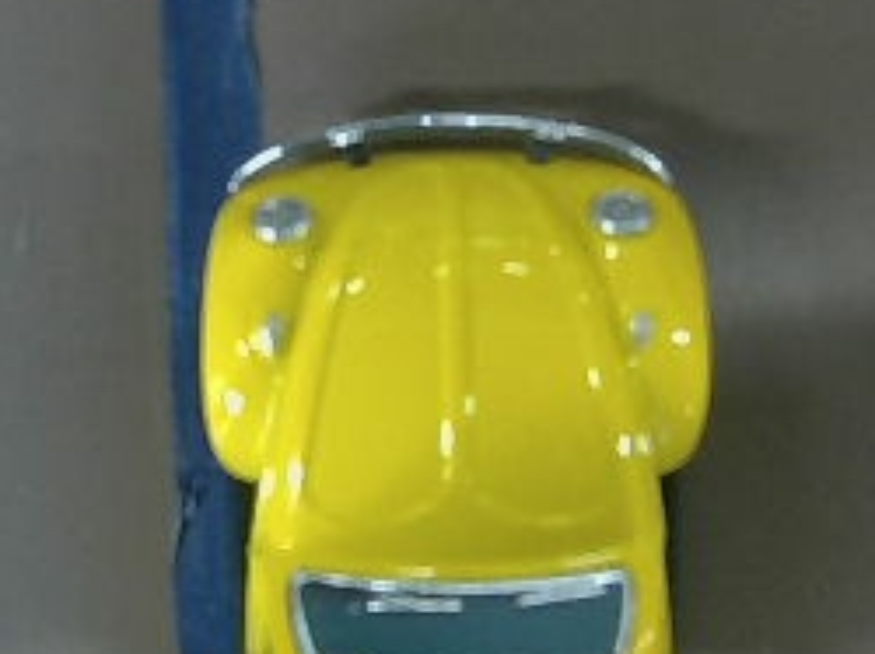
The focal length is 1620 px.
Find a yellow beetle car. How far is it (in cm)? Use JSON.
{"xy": [453, 306], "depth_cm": 14.0}
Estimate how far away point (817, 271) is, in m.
0.17
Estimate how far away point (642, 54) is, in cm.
16.5
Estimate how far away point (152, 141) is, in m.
0.17
